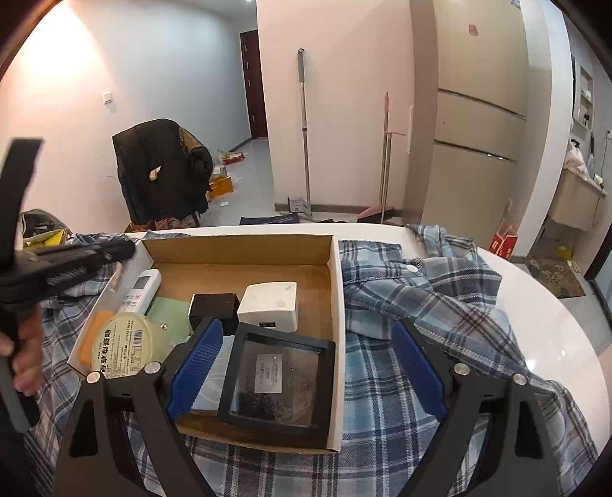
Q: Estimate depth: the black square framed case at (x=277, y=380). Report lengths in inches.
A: around 5.7 inches
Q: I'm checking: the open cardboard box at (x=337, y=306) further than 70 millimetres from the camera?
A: yep
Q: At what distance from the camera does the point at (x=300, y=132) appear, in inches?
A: around 53.9 inches
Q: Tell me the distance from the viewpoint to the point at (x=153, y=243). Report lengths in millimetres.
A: around 244 millimetres
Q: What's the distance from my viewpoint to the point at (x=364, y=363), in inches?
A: around 6.6 inches
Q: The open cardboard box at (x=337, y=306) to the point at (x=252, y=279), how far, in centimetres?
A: around 10.4 centimetres
